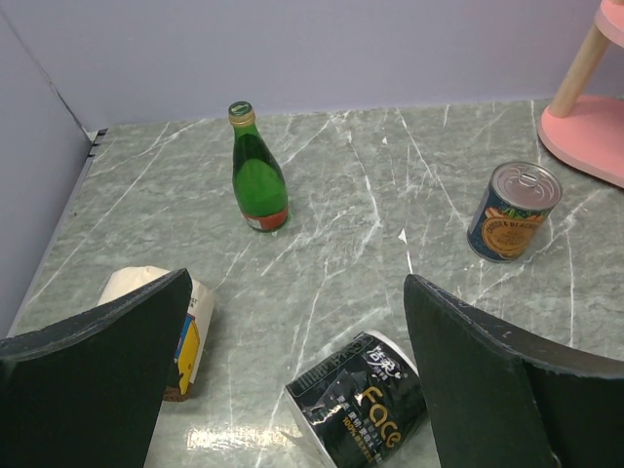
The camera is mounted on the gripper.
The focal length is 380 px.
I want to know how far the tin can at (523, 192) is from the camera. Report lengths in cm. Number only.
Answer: 41.6
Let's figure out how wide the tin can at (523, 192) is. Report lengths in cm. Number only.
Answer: 7.0
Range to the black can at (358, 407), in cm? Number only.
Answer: 30.7
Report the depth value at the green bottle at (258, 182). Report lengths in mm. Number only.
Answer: 466
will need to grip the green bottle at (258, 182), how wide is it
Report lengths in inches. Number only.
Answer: 2.1
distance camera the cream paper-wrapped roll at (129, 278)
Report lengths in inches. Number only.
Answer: 15.0
